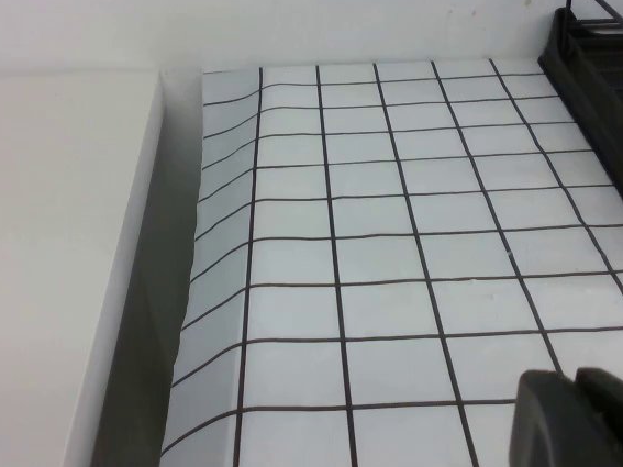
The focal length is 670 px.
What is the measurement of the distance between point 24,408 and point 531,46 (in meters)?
0.508

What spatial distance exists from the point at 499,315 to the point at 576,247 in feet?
0.274

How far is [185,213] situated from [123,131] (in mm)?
176

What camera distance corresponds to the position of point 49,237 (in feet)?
1.414

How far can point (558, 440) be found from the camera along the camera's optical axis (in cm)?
8.9

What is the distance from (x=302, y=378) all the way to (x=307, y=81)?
1.100 feet

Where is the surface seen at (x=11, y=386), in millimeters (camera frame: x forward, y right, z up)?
(336, -150, -77)

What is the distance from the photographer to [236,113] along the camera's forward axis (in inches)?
22.04

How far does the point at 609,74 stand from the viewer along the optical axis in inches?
21.67

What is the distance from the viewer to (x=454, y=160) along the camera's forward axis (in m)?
0.495

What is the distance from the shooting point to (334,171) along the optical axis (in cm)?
48.7

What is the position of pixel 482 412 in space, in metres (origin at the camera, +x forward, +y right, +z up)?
(0.319, 0.082, -0.086)

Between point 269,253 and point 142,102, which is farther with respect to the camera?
point 142,102

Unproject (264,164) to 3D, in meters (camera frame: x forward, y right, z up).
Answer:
(0.495, -0.035, 0.051)

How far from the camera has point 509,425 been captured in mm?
313

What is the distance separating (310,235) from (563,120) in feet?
0.811

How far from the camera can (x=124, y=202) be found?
461 mm

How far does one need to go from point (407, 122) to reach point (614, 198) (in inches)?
6.59

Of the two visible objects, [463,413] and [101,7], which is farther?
[101,7]

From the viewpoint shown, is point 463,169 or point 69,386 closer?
point 69,386

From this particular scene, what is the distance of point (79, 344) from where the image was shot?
35.8 cm
